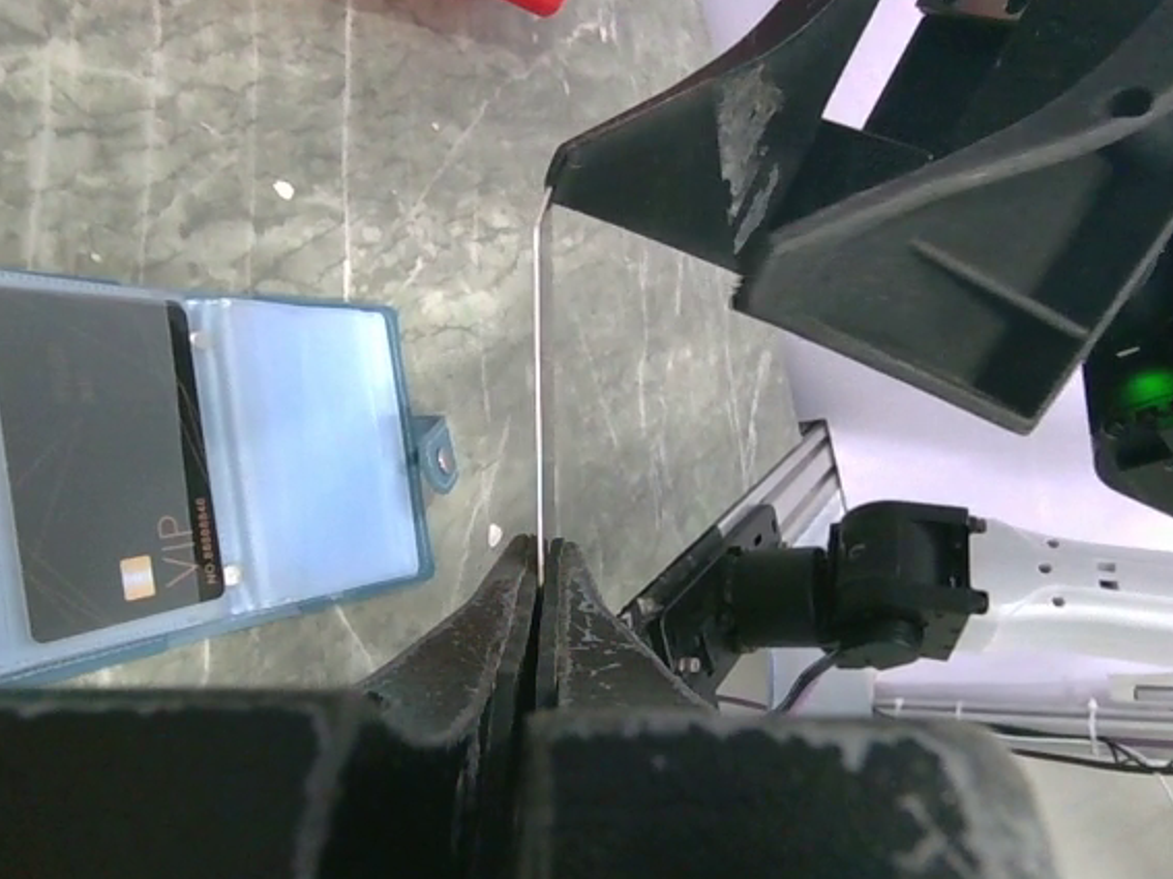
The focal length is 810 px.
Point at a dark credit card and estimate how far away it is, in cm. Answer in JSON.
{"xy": [94, 373], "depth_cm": 20.9}
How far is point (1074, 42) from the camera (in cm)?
16.7
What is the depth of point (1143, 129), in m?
0.161
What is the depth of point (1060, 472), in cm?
66.8
